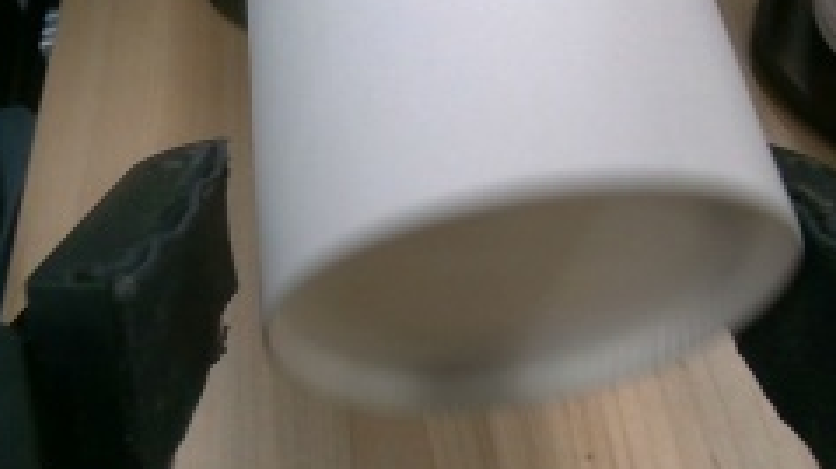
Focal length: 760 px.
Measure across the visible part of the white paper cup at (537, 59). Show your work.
True span ~ 5.6 cm
Edges: (252, 74), (730, 50)
Apparent span = sqrt((730 - 252)**2 + (74 - 50)**2) = 479 px
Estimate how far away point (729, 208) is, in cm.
8.0
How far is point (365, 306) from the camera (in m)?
0.084
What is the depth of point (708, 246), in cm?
8.0
